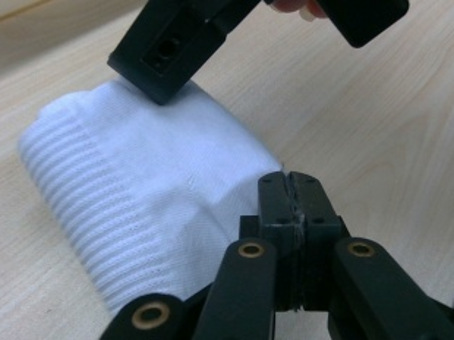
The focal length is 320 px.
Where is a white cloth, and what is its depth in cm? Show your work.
Location: (145, 169)
Opposite edges: (66, 231), (243, 126)
Apparent size = √((243 - 66)² + (231 - 126)²) = 206 px
True size ≈ 6.3 cm
Distance = focal length · true size / apparent size = 320 · 6.3 / 206 = 9.8 cm
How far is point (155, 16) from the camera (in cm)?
9.3
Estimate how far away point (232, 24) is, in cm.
9.1
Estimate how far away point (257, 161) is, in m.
0.099
